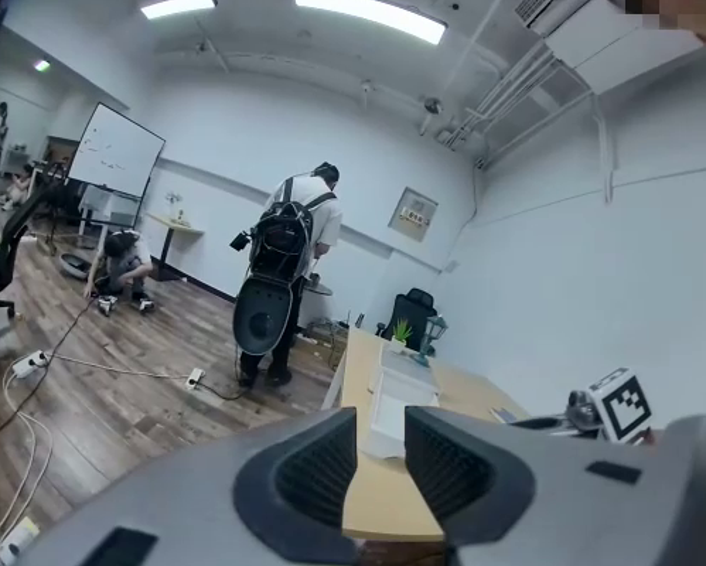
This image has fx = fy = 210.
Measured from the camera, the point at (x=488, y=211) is 205 centimetres away.
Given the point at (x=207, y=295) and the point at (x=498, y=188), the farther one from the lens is the point at (x=207, y=295).
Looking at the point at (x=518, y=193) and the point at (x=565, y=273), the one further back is the point at (x=518, y=193).
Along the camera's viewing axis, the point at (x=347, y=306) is 258 centimetres out.
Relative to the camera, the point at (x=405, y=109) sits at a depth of 224 centimetres.
